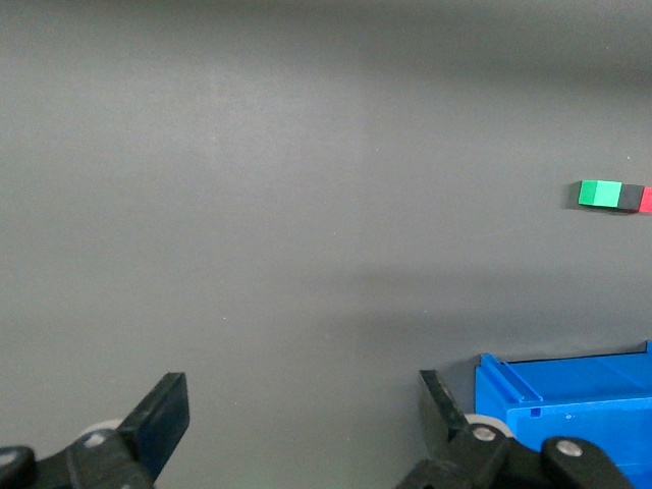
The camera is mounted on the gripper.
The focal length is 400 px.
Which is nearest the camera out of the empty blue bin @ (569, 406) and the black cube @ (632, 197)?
the empty blue bin

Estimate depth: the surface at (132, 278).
58.7 cm

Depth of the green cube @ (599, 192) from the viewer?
55.5 cm

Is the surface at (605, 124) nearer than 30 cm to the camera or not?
no

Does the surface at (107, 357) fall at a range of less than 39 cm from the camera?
no

